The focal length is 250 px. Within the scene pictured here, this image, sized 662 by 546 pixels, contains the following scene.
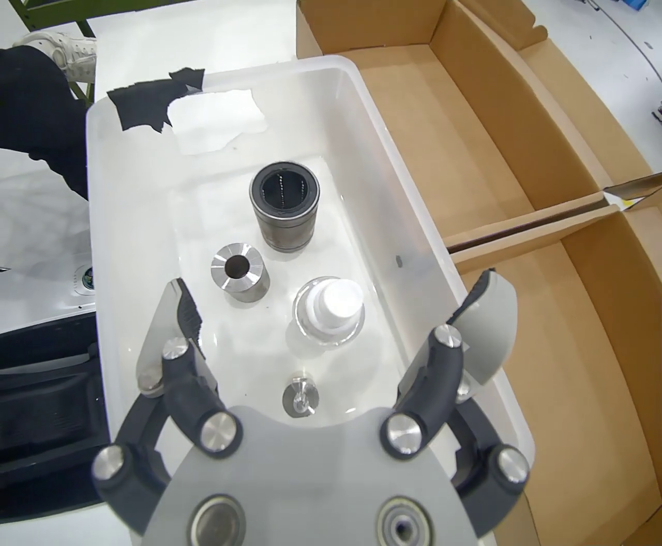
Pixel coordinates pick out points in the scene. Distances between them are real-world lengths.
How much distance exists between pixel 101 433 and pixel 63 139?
0.533m

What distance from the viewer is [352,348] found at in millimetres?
216

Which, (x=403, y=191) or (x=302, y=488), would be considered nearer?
(x=302, y=488)

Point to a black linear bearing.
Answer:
(285,208)

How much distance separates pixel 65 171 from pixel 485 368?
0.637m

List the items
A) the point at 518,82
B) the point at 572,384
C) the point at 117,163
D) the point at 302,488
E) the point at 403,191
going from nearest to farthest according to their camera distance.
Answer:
the point at 302,488, the point at 403,191, the point at 117,163, the point at 572,384, the point at 518,82

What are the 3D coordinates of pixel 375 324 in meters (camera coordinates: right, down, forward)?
(0.048, 0.059, 0.223)

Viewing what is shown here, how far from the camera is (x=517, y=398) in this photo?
0.209 metres

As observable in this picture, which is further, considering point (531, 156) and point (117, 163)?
point (531, 156)

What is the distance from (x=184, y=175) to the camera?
24.5 centimetres

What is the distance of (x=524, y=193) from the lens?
0.277 m

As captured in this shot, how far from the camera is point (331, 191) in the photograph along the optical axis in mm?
262

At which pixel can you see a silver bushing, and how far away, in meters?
(240, 271), 0.188 meters

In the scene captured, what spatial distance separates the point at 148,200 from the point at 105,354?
17.4cm

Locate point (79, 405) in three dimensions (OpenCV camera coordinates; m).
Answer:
(-0.466, 0.281, 0.442)

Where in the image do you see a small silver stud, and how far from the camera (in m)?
[299,395], 0.162 m

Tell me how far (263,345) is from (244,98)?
0.201 m

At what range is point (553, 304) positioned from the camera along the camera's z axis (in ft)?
0.785

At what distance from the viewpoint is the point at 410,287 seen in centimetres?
18.0

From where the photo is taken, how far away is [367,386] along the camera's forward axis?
0.680 ft
